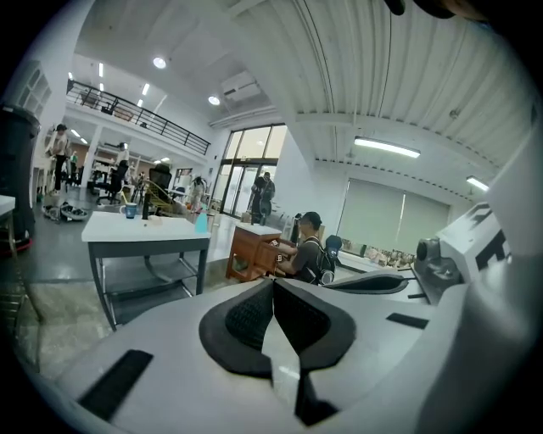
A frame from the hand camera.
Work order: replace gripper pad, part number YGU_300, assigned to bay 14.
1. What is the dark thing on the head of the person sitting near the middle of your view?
A cap
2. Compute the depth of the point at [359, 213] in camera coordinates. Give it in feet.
Looks like 10.5ft.
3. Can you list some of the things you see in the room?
Tables, people, ceiling lights, windows, a balcony railing
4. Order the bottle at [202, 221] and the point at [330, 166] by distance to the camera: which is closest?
Going with the bottle at [202, 221].
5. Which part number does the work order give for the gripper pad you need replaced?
The part number is YGU_300.
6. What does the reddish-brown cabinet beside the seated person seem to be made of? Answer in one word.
Wood
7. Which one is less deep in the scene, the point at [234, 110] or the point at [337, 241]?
The closer one is the point at [337, 241].
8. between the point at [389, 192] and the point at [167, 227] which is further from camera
It would be the point at [389, 192].
